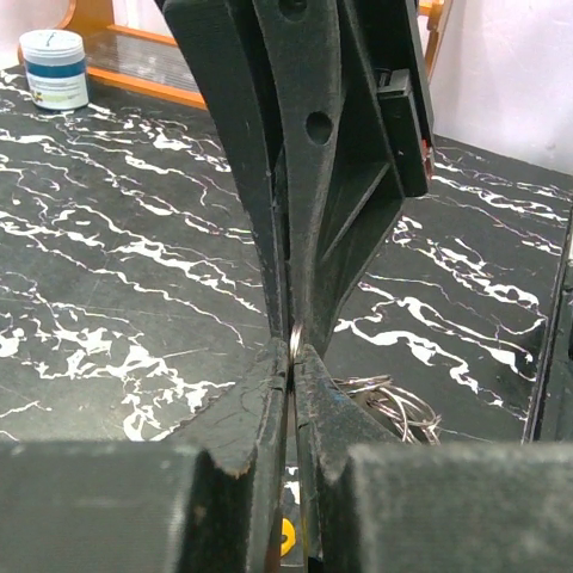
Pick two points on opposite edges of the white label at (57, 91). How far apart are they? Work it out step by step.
Physical span ≈ 5.9 cm
Endpoints: (31, 91), (86, 92)
Apparent span = √((86 − 31)² + (92 − 91)²) = 55 px
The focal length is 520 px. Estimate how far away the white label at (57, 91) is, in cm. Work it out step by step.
Depth = focal length × physical span ÷ apparent span = 520 × 5.9 ÷ 55 = 55.8 cm
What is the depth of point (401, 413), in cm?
31.5
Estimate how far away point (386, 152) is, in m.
0.178
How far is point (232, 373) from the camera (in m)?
0.336
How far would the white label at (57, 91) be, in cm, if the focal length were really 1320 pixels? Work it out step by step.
Depth = focal length × physical span ÷ apparent span = 1320 × 5.9 ÷ 55 = 141.6 cm
